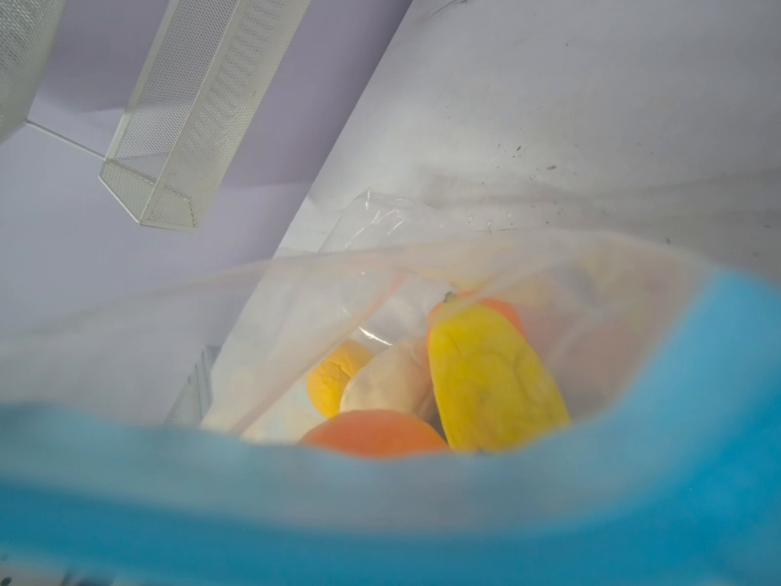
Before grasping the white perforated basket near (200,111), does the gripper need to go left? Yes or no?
yes
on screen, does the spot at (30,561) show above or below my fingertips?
below
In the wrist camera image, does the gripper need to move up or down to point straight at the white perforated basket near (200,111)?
up
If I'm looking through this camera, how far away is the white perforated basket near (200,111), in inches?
12.1
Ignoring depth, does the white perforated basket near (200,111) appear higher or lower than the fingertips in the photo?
higher
